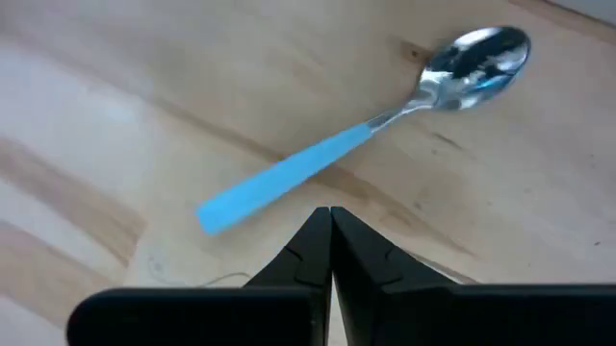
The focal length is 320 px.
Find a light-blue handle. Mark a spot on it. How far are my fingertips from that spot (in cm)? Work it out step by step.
Where the fingertips would meet: pixel (336, 225), depth ~ 10.9 cm
Light-blue handle: pixel (288, 173), depth ~ 15.0 cm
Ahead = object depth - fingertip depth = 15.0 - 10.9 = 4.1 cm
Right of the fingertips ~ -1.9 cm
Down from the fingertips ~ -1.8 cm
Total distance = sqrt(ahead**2 + right**2 + down**2) = sqrt(4.1**2 + (-1.9)**2 + (-1.8)**2) = 4.9 cm
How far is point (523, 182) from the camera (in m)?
0.142
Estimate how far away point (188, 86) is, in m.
0.157
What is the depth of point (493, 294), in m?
0.034
